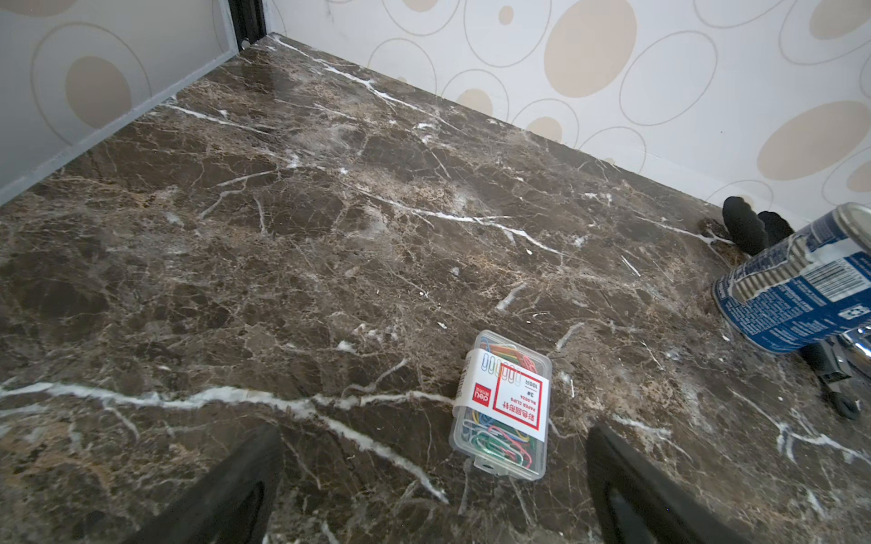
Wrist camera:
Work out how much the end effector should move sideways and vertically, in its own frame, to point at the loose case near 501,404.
Right by 4.0 cm, down by 5.5 cm
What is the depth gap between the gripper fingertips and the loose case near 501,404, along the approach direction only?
About 6.1 cm
